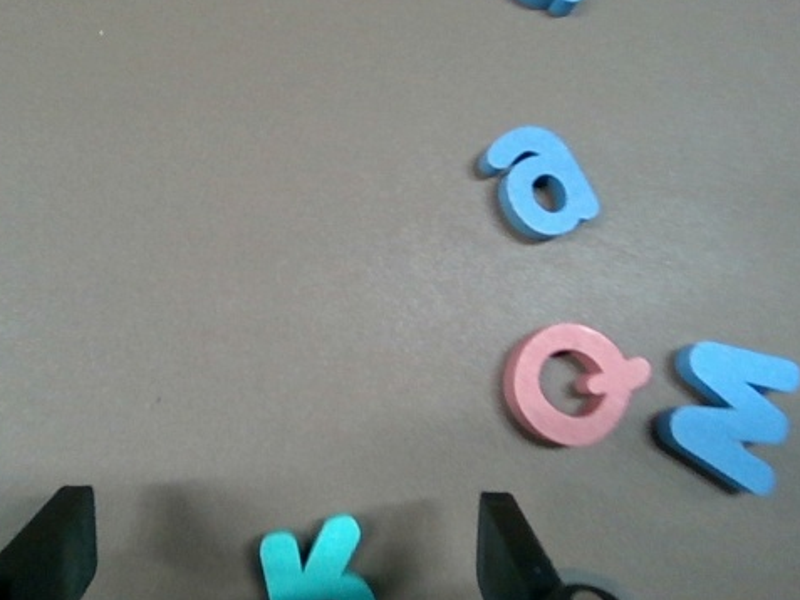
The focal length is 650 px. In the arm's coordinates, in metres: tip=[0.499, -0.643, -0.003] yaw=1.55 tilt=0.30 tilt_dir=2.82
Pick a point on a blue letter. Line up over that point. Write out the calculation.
Blue letter: pixel (299, 589)
Going straight down, the gripper lands at: (287, 521)
Gap right in the image ≈ 0.002 m
Gap up in the image ≈ -0.015 m
Image right, in the arm's axes = (cos(yaw), sin(yaw)) = (cos(1.55), sin(1.55)) = (0.021, 1.000)
Image up, in the arm's axes = (-sin(yaw), cos(yaw)) = (-1.000, 0.021)
Move = gap right · image right + gap up · image up = 0.002 · (0.021, 1.000) + (-0.015) · (-1.000, 0.021) = (0.015, 0.002) m
New position = tip + move = (0.499, -0.643) + (0.015, 0.002) = (0.514, -0.641) m
Distance to move = √(0.015² + 0.002²) = 0.015 m
Lined up before moving (within 0.02 m)? 0.015 < 0.02, so yes
